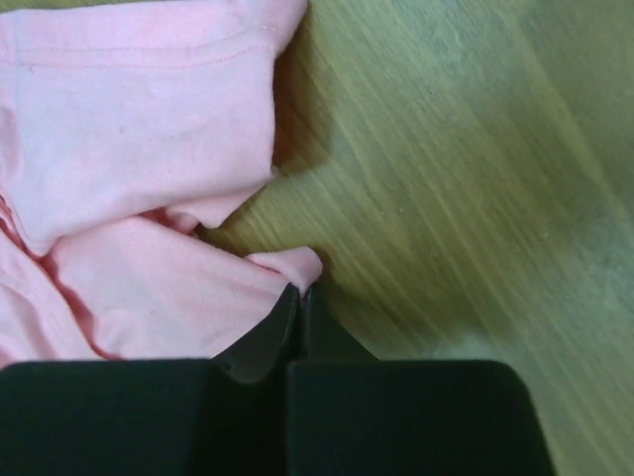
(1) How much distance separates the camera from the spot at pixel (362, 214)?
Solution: Roughly 5.4 in
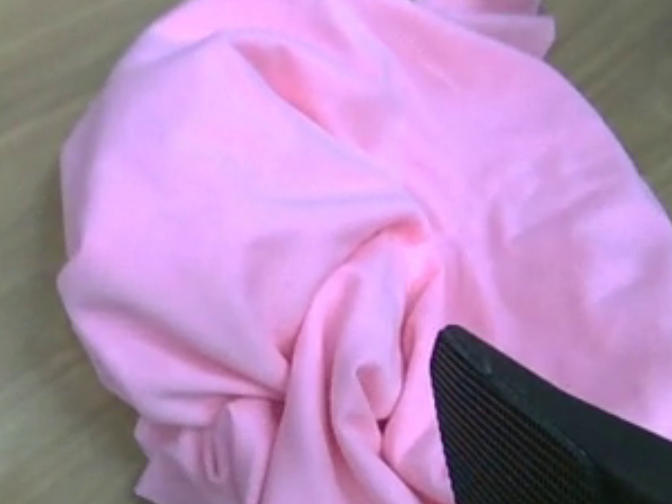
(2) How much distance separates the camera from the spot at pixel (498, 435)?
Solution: Roughly 4.6 in
